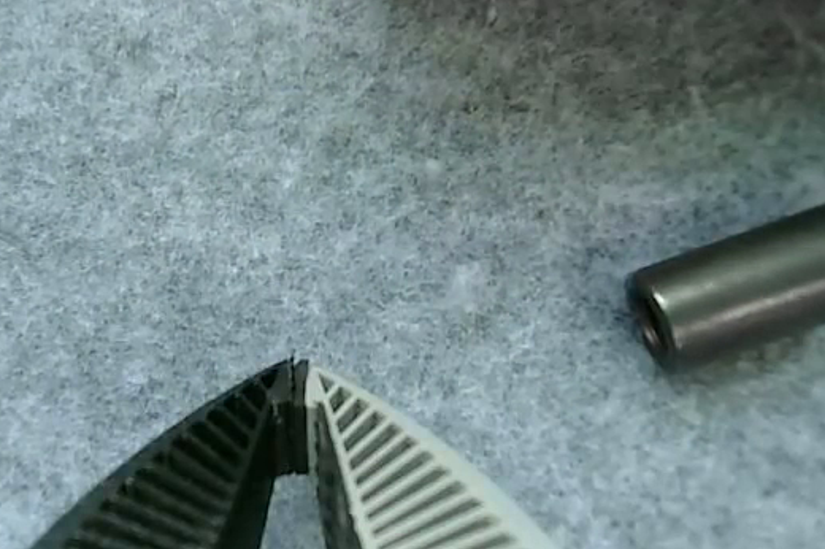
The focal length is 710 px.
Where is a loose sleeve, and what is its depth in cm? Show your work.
Pixel: (746, 297)
Opposite edges: (728, 238), (764, 341)
Apparent size = √((764 − 728)² + (341 − 238)²) = 109 px
Physical size ≈ 1.7 cm
Distance = focal length × physical size / apparent size = 710 × 1.7 / 109 = 11.1 cm
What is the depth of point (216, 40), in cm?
14.0
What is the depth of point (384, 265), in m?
0.132
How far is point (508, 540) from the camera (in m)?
0.085
